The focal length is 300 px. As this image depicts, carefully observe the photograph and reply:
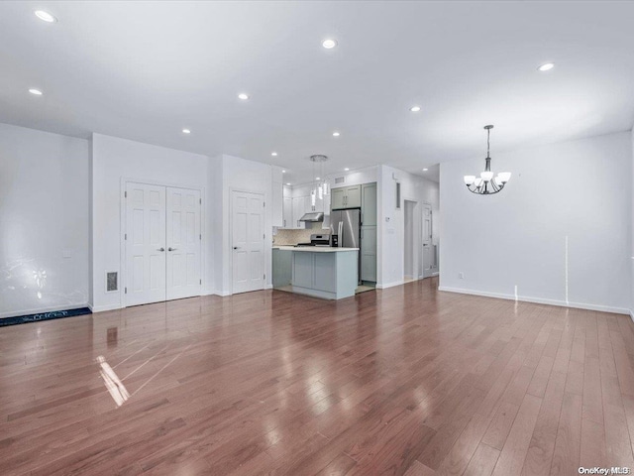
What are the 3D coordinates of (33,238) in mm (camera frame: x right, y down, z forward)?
(-4547, 8, 4727)

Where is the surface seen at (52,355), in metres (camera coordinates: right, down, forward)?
(-2.76, 1.23, 3.09)

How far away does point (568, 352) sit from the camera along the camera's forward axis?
3.17 meters

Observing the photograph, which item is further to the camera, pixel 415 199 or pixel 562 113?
pixel 415 199

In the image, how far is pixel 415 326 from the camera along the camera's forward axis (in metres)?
4.03

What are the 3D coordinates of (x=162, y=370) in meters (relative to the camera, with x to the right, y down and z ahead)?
(-1.44, 1.23, 2.75)

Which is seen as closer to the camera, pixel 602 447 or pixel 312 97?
pixel 602 447

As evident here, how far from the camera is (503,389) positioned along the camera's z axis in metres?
2.40

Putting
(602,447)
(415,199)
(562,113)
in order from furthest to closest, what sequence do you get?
1. (415,199)
2. (562,113)
3. (602,447)

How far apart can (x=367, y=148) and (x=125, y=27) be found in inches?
164

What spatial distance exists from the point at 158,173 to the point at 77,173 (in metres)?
1.26

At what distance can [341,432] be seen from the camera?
1.86 metres

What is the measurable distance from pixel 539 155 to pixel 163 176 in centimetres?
711

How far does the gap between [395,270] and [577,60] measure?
17.4ft

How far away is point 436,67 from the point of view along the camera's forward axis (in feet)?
9.76

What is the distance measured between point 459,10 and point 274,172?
549 centimetres

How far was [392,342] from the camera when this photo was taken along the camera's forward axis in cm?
343

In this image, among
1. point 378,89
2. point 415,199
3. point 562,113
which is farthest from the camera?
point 415,199

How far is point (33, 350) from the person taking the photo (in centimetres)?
322

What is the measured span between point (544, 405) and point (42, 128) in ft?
23.7

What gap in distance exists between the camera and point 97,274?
193 inches

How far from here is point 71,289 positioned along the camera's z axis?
5.03 metres

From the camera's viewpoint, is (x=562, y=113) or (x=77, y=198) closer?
(x=562, y=113)
